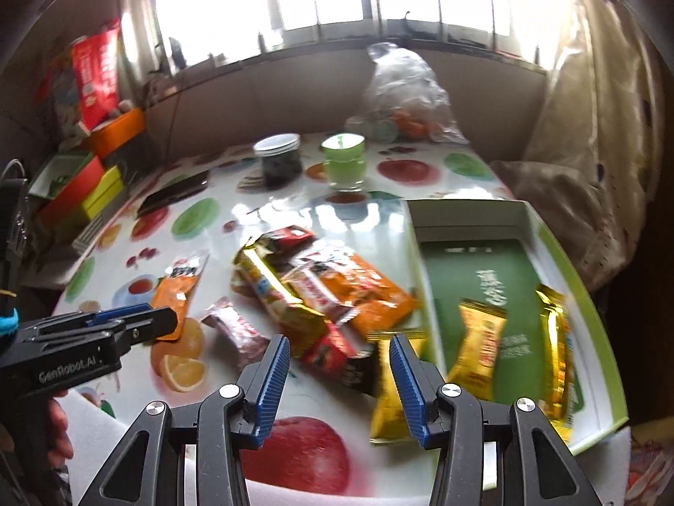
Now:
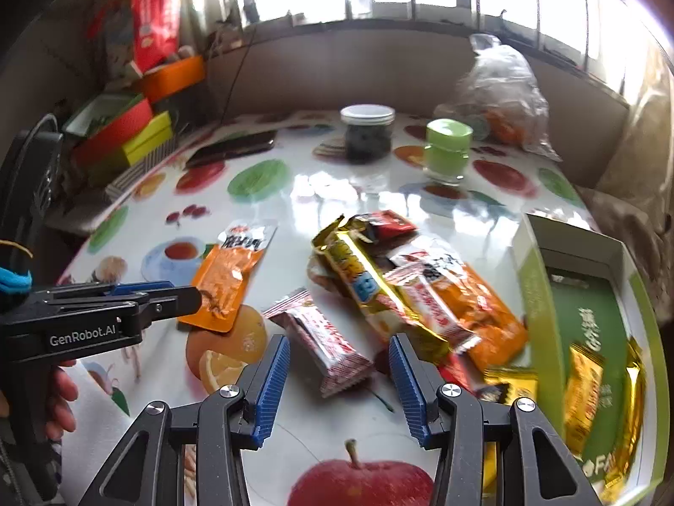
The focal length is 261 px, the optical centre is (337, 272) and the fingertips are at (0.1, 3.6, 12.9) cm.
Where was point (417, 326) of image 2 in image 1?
[298, 308]
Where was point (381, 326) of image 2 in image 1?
[275, 312]
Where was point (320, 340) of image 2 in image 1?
[233, 329]
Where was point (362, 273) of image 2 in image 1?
[260, 277]
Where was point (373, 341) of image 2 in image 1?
[275, 326]
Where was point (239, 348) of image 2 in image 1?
[186, 348]
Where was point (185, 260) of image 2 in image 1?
[144, 293]
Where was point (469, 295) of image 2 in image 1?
[353, 279]
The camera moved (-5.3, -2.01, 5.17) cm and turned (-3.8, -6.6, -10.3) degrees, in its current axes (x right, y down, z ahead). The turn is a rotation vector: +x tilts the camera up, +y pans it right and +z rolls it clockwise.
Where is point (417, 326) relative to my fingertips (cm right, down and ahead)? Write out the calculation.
Match in image 1: (298, 308)
Lens distortion: small
Without the rotation = (298, 308) rotated by (3.8, 6.6, 10.3) degrees = (324, 286)
Shift in x = 324 - 417 = -93 px
Pixels from centre = 324 - 337 = -13 px
Depth = (focal length · move right - pixels from centre · move ahead) / shift = (261 · (-5.3) - (-13) · 5.17) / (-93) = (-1383.3 - (-67.21)) / (-93) = -1316.09 / (-93) = 14.2 cm
Right of the camera ≈ 4.6 cm
Down from the camera ≈ 3.1 cm
From the fingertips = (right, down, depth) - fingertips = (4.6, 3.1, 14.2) - (0.1, 3.6, 12.9) = (4.5, -0.5, 1.3) cm
Would closing now pinch that exact spot? maybe
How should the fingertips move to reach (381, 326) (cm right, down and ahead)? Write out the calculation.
Match in image 1: (275, 312)
Lens distortion: small
Without the rotation = (275, 312) rotated by (3.8, 6.6, 10.3) degrees = (302, 285)
Shift in x = 302 - 381 = -79 px
Pixels from centre = 302 - 337 = -35 px
Depth = (focal length · move right - pixels from centre · move ahead) / shift = (261 · (-5.3) - (-35) · 5.17) / (-79) = (-1383.3 - (-180.95)) / (-79) = -1202.35 / (-79) = 15.2 cm
Right of the camera = (x - centre x) · depth / focal length = (381 - 337) · 15.2 / 261 = 2.6 cm
Down from the camera = (y - centre y) · depth / focal length = (326 - 272) · 15.2 / 261 = 3.1 cm
From the fingertips = (right, down, depth) - fingertips = (2.6, 3.1, 15.2) - (0.1, 3.6, 12.9) = (2.5, -0.5, 2.3) cm
Would closing now pinch that exact spot? no
